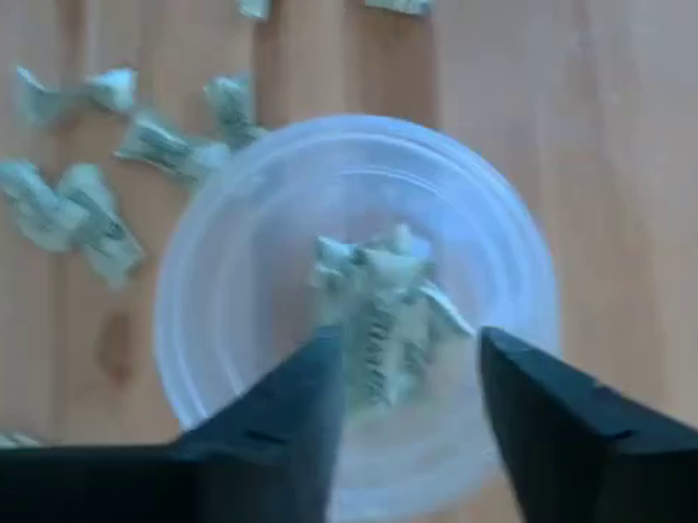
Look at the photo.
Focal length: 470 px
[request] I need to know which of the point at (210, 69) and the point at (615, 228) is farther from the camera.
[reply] point at (210, 69)
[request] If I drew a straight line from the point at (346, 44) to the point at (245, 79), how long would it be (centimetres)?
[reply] 5.2
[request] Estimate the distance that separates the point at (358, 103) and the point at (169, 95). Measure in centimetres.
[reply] 9.4
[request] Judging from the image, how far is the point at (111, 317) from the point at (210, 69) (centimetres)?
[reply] 12.9
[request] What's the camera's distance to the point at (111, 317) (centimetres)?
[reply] 22.6
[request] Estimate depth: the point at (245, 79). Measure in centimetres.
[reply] 23.2
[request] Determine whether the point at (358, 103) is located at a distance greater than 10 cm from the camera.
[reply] yes
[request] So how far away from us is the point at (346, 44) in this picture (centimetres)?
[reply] 22.8
